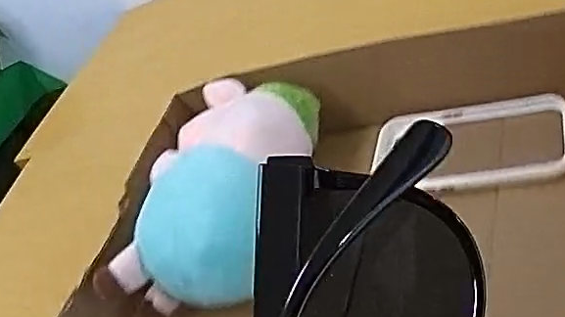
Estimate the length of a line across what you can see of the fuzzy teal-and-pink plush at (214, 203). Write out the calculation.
True size: about 18.6 cm
Edges: (165, 314), (269, 82)
Apparent size = sqrt((269 - 165)^2 + (314 - 82)^2) = 254 px
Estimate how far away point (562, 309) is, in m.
0.30
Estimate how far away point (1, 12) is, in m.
1.16
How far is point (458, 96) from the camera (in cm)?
42.6
